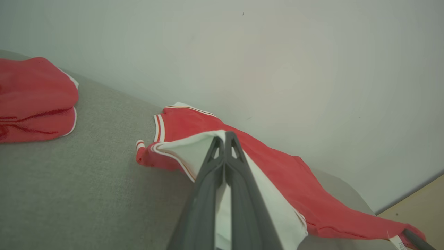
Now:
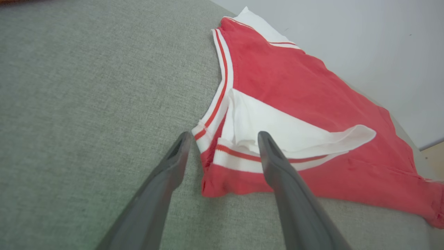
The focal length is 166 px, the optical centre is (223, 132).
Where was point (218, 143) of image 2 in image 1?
moved
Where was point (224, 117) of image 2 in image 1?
moved
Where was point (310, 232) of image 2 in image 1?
on the gripper
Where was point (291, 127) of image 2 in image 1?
out of view
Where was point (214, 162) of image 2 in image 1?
moved
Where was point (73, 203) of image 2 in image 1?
out of view
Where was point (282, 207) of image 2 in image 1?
on the gripper
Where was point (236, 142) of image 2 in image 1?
moved
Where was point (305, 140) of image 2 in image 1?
out of view
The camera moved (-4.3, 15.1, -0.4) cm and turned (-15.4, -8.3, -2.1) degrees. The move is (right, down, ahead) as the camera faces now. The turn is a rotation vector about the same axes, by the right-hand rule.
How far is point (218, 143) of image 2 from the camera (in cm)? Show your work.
Same point in image 1: it moved, so can't triangulate
Depth by eye ≈ 11.4 cm
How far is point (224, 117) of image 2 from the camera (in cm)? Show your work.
Same point in image 1: it moved, so can't triangulate
Depth by eye ≈ 13.7 cm
